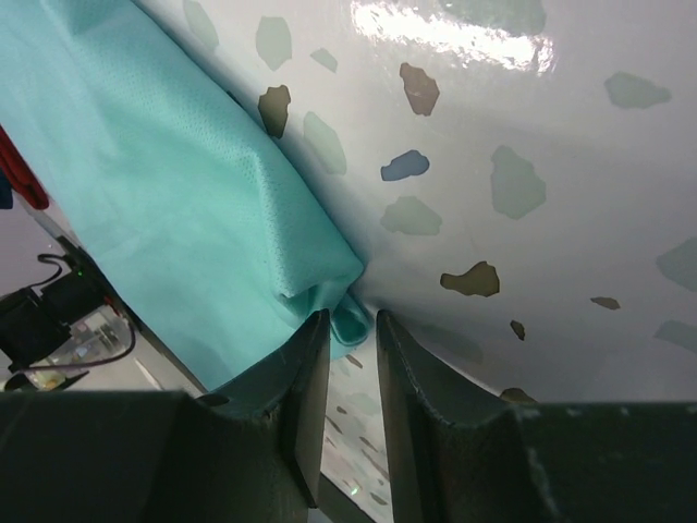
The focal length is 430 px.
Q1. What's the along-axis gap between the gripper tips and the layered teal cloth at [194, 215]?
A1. around 4.3 cm

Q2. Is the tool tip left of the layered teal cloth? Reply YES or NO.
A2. NO

